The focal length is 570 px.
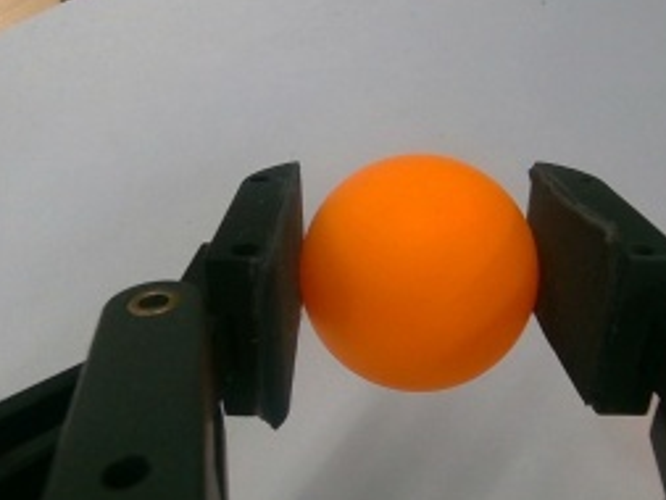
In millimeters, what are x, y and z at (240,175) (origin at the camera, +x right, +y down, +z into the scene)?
(-33, -27, 212)

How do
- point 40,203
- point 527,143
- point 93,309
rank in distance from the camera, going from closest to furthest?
1. point 93,309
2. point 40,203
3. point 527,143

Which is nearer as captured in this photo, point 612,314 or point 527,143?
point 612,314

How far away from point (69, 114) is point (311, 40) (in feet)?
0.341

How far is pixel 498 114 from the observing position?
0.235 meters

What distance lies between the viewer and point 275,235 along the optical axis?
88mm

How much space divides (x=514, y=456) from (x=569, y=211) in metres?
0.094

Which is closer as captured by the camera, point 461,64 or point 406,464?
point 406,464

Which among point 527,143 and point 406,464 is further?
point 527,143

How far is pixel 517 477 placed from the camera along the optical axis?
155mm

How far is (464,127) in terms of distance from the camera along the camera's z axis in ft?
0.753

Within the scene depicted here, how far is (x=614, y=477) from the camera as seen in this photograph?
155mm

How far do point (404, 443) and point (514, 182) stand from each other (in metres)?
0.110

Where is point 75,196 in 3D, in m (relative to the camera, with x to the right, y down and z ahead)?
(-0.088, -0.019, 0.204)

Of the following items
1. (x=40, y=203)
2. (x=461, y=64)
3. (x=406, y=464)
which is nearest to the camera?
(x=406, y=464)

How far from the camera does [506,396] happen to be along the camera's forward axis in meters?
0.168

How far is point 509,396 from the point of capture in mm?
168

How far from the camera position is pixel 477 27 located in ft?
0.879

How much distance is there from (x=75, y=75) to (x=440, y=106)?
0.148 m

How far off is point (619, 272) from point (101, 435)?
0.222ft

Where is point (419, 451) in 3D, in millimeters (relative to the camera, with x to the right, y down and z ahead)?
(25, 57, 158)

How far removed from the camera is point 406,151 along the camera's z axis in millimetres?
221

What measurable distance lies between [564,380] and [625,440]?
0.024 metres
